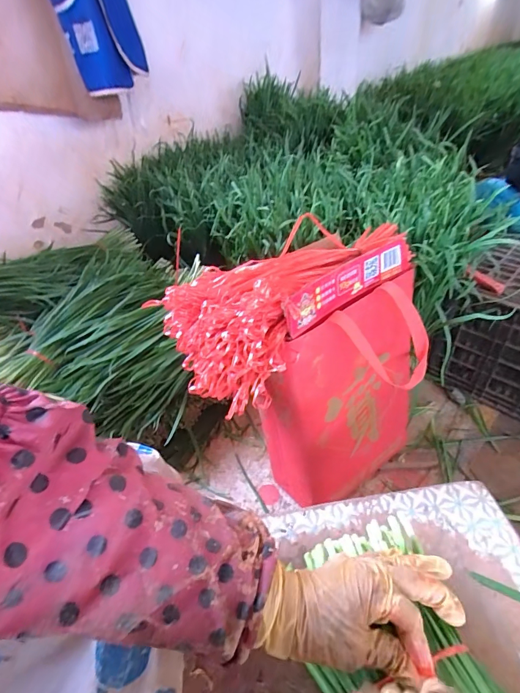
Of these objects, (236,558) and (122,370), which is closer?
(236,558)

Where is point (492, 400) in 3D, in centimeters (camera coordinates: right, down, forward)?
(53.6, 12.5, 87.5)

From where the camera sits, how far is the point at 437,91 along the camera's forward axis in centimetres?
155.2

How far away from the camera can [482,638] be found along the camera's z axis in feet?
1.186

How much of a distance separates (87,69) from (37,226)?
1.376ft

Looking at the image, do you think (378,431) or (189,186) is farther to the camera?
(189,186)

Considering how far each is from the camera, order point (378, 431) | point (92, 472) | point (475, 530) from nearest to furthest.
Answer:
point (92, 472), point (475, 530), point (378, 431)

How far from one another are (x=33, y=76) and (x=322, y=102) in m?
0.745

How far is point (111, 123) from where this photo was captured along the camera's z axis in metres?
1.057

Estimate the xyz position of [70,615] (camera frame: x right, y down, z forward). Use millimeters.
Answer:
(-113, 160, 225)

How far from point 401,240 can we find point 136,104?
834 millimetres

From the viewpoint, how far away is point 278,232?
762mm

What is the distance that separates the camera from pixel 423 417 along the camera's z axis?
87.5 cm

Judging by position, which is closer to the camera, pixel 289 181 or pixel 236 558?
pixel 236 558

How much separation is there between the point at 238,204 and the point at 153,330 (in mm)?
348

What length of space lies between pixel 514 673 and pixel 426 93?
6.197 ft

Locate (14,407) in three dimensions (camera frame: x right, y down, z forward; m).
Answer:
(-0.147, 0.036, 0.226)

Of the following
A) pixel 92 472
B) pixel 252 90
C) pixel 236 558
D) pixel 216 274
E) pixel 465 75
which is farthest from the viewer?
pixel 465 75

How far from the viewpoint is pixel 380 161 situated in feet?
3.000

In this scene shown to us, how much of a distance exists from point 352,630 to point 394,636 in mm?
41

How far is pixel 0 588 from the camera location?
19.8 centimetres

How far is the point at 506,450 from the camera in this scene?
784mm

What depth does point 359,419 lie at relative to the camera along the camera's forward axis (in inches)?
26.08
